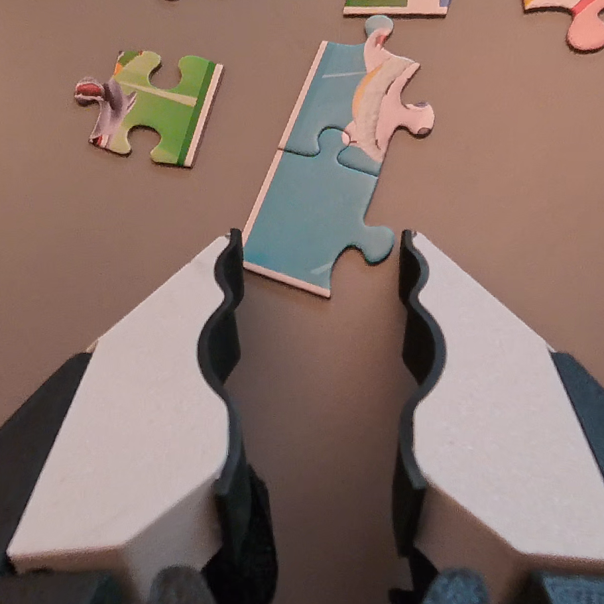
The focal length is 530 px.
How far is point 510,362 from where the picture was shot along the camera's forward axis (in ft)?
0.292

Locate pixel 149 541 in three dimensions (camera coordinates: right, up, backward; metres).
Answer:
(-0.018, -0.029, -0.065)

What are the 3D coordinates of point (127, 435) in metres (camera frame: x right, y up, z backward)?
(-0.025, -0.019, -0.079)

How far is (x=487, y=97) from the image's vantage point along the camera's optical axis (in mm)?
157

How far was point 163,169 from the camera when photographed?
0.571ft

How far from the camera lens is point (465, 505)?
0.067 m

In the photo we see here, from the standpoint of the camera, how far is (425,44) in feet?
0.539

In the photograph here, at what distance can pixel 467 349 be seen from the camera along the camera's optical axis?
0.092 m

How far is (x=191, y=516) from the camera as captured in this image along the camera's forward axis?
0.224ft

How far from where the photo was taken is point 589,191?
0.145 meters

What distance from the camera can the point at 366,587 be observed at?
138 mm
